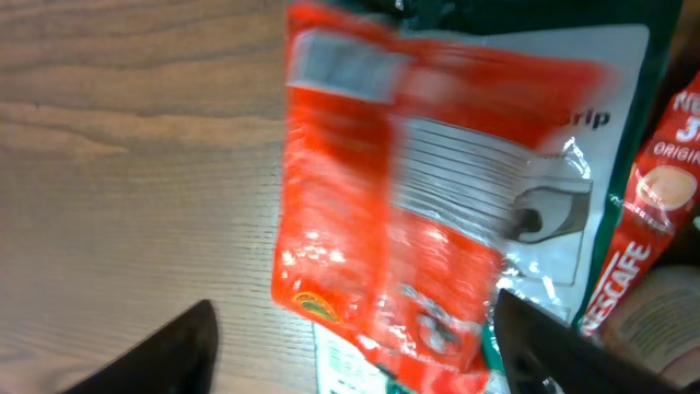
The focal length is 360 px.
Could you tell me the side and height adjustment to line the gripper up with the packet near (662, 195)?
[A] left 12 cm, up 1 cm
[B] right 12 cm, up 1 cm
Answer: B
How far past the fingertips, in the pointing direction, is the packet near (662, 195)?
[A] 8 cm
[B] 4 cm
[C] 13 cm
[D] 5 cm
Answer: D
